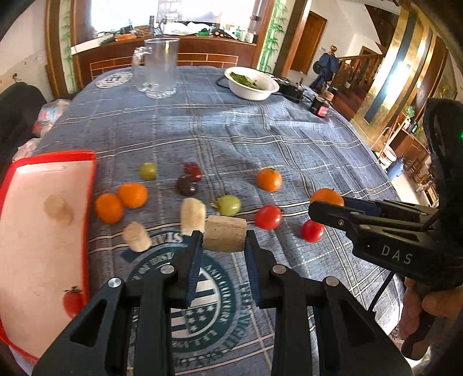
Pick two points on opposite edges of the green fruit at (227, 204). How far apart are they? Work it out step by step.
Real size: about 2.9 cm
Endpoints: (219, 196), (236, 213)
Size in pixels = sqrt((236 - 219)^2 + (213 - 196)^2) = 24 px
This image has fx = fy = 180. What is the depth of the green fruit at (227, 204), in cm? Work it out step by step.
Depth = focal length * real size / size in pixels = 180 * 2.9 / 24 = 21.8 cm
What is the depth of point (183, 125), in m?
0.304
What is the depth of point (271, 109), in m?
0.380
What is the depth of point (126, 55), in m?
0.721
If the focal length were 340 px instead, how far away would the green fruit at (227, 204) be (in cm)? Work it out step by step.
Depth = focal length * real size / size in pixels = 340 * 2.9 / 24 = 41.1 cm
